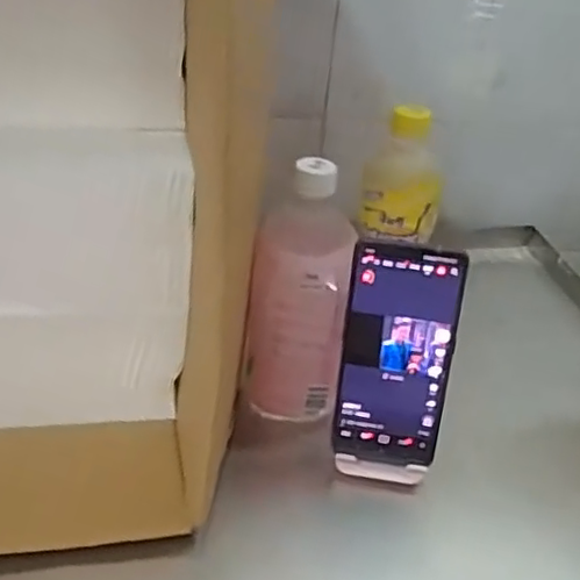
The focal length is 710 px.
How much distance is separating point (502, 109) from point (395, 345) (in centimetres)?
38.1

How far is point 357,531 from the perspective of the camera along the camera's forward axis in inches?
23.81

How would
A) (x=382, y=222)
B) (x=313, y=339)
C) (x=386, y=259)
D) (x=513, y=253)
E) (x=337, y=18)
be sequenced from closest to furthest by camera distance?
(x=386, y=259)
(x=313, y=339)
(x=382, y=222)
(x=337, y=18)
(x=513, y=253)

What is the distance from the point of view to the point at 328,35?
2.310ft

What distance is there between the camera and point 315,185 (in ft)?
1.655

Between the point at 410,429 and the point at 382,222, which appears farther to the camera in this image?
the point at 382,222

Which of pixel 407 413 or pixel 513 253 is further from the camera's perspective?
pixel 513 253

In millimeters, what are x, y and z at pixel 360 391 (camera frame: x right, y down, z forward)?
(51, 73, 506)

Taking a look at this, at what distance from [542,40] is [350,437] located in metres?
0.468

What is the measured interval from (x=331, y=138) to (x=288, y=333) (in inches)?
11.83

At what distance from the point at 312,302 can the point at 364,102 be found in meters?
0.312

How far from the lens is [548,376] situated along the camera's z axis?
64.4 cm

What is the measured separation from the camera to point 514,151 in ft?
2.556

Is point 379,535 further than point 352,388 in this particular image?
Yes

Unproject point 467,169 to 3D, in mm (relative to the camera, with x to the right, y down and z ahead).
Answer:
(194, -131, 782)

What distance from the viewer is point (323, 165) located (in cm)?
50.5

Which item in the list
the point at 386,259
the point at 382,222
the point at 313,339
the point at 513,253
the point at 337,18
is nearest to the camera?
the point at 386,259

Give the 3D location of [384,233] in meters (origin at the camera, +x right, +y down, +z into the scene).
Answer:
(0.077, -0.046, 0.583)

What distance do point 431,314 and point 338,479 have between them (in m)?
0.148

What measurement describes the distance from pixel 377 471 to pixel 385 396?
0.194ft

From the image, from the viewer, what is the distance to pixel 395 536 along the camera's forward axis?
59.7cm

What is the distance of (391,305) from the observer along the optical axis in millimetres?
483

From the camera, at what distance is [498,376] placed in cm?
64.5
